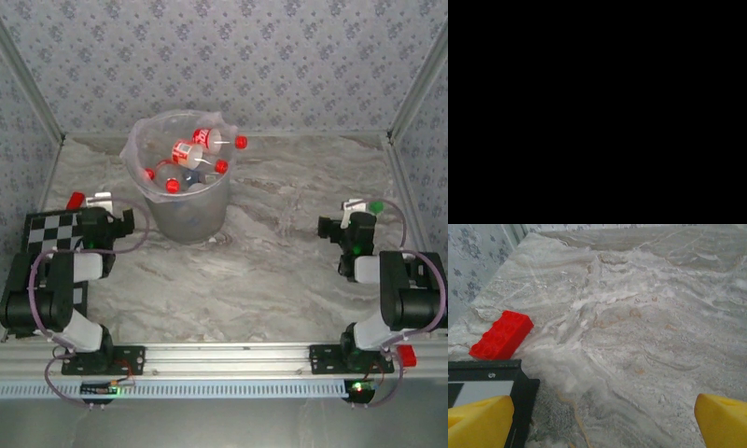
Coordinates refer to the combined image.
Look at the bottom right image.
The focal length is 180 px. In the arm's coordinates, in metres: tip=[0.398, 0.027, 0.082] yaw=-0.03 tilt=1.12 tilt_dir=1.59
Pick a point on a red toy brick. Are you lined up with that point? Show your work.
Red toy brick: at (502, 334)
Where the gripper would land if it went straight down: (610, 432)
Gap right in the picture ≈ -0.109 m
Gap up in the picture ≈ 0.089 m
Picture right, in the arm's axes = (cos(yaw), sin(yaw)) = (cos(-0.03), sin(-0.03)) = (1.000, -0.030)
Picture up, in the arm's axes = (-sin(yaw), cos(yaw)) = (0.030, 1.000)
Move = gap right × picture right + gap up × picture up = -0.109 × (1.000, -0.030) + 0.089 × (0.030, 1.000) = (-0.106, 0.092) m
Goal = tip + move = (0.398, 0.027) + (-0.106, 0.092) = (0.292, 0.119) m
Length of the move = √((-0.106)² + 0.092²) = 0.140 m
Lined up (within 0.02 m)? 0.140 ≥ 0.02, so no
